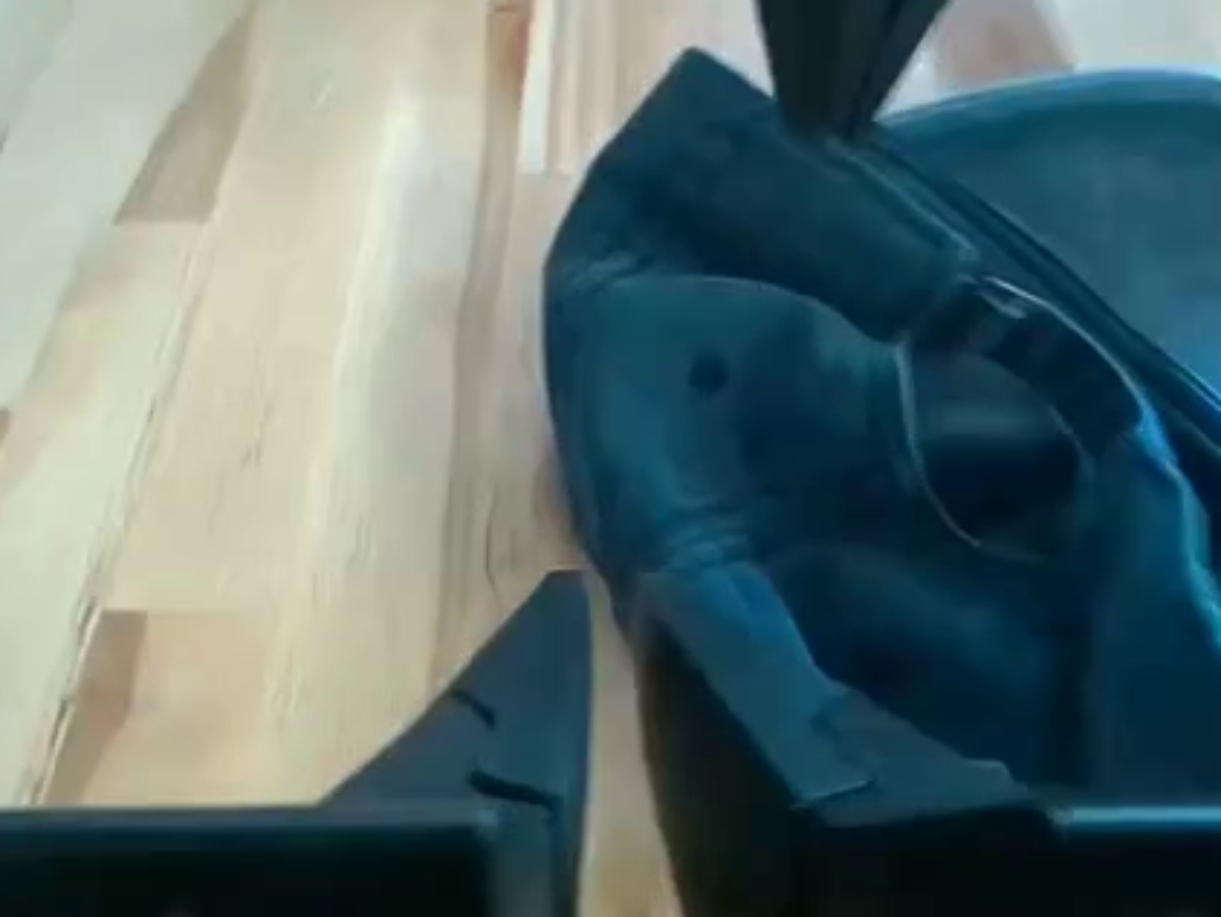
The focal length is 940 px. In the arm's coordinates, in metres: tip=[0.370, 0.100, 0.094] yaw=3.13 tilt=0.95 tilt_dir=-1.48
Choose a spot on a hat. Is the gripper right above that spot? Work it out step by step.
Hat: at (953, 446)
Going straight down, the gripper lands at: (652, 809)
Offset right in the image ≈ 0.070 m
Offset up in the image ≈ 0.069 m
Image right, in the arm's axes = (cos(yaw), sin(yaw)) = (cos(3.13), sin(3.13)) = (-1.000, 0.012)
Image up, in the arm's axes = (-sin(yaw), cos(yaw)) = (-0.012, -1.000)
Move = offset right × image right + offset up × image up = 0.070 × (-1.000, 0.012) + 0.069 × (-0.012, -1.000) = (-0.071, -0.068) m
Goal = tip + move = (0.370, 0.100) + (-0.071, -0.068) = (0.299, 0.032) m
Length of the move = √((-0.071)² + (-0.068)²) = 0.098 m
Lined up (within 0.02 m)? 0.098 ≥ 0.02, so no
